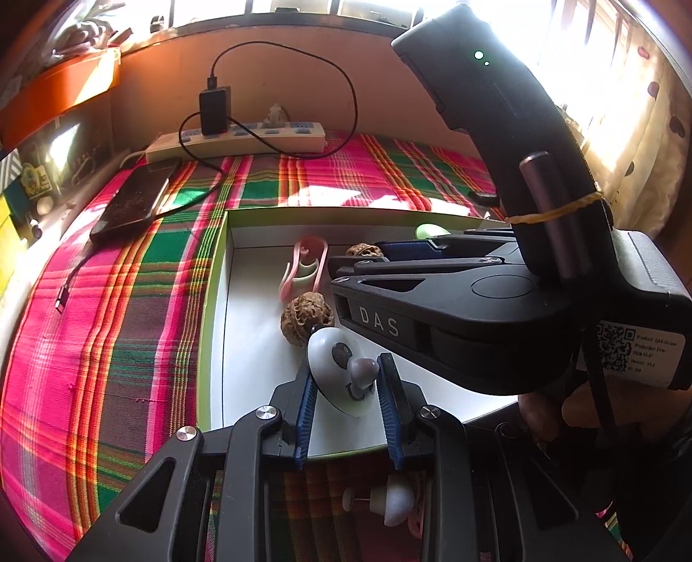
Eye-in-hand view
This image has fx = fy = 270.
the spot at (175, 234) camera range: 18.7 centimetres
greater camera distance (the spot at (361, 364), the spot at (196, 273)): the spot at (196, 273)
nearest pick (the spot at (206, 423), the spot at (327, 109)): the spot at (206, 423)
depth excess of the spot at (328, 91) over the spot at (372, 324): 26.6 centimetres
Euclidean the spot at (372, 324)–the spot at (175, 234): 19.2 centimetres
